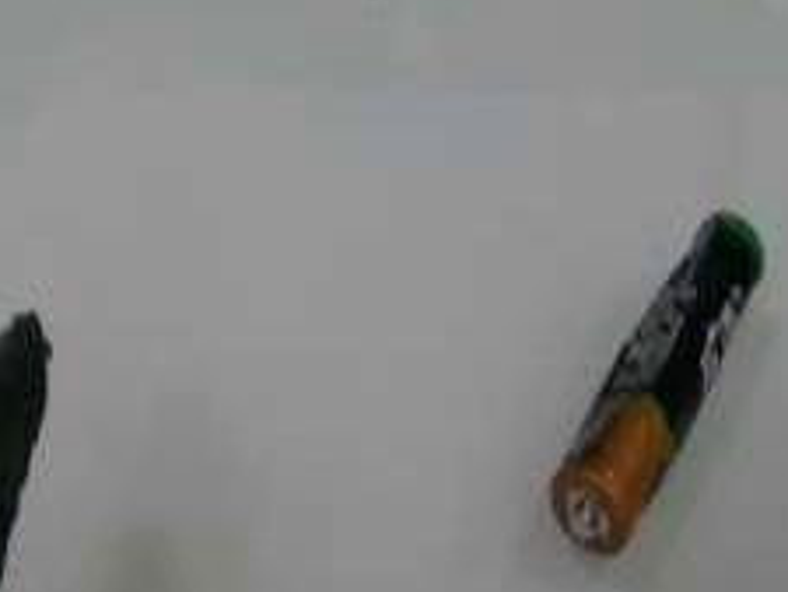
[request] Tell me the actual length of the small battery located at (653, 390). Measure in inches.
[reply] 1.6 in
[request] What distance is the small battery located at (653, 390) from the camera at? Measure in inches.
[reply] 4.9 in
